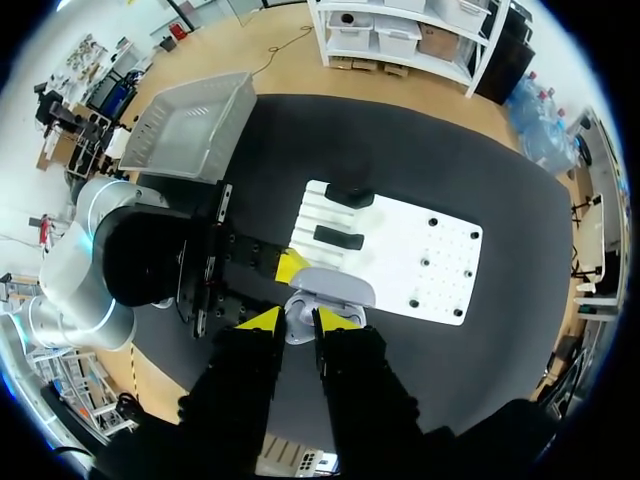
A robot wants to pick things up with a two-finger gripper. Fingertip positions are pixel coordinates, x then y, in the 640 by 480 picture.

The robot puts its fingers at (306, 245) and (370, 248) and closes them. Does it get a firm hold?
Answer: No

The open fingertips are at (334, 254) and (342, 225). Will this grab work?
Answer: No

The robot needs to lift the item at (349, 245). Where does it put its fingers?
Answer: [[307, 235], [371, 239]]

